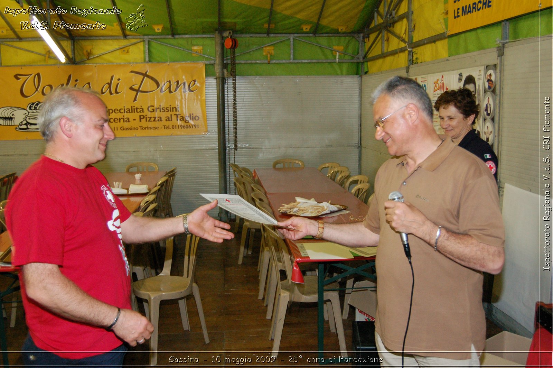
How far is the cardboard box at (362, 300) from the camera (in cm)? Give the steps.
Edge pixels: (362, 280), (362, 320)
True size ≈ 32.1 cm
Size in the image = 320 - 280 = 40 px
Focal length ≈ 430 px
Distance = focal length · true size / size in the image = 430 · 32.1 / 40 = 345.1 cm
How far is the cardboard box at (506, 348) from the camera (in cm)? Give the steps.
Edge pixels: (484, 349), (529, 348)
True size ≈ 28.0 cm
Size in the image = √((529 - 484)² + (349 - 348)²) = 45 px
Distance = focal length · true size / size in the image = 430 · 28.0 / 45 = 267.6 cm
